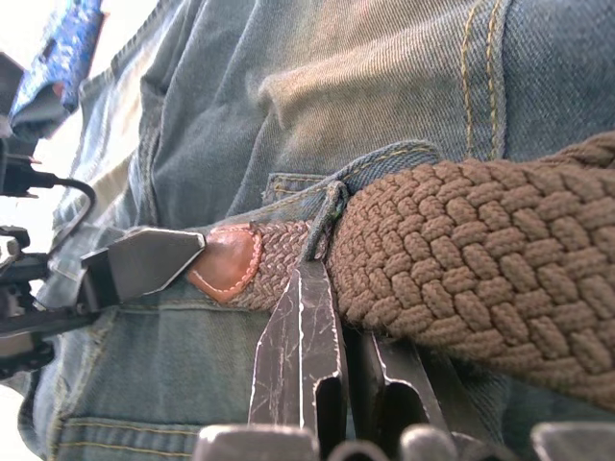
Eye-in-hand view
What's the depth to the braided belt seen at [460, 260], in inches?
about 2.3 in
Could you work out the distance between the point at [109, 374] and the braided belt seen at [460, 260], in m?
about 0.163 m
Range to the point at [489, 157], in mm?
about 98 mm
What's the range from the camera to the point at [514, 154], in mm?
about 95 mm
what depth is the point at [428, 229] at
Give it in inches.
about 2.5 in
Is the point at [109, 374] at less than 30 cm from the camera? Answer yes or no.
yes
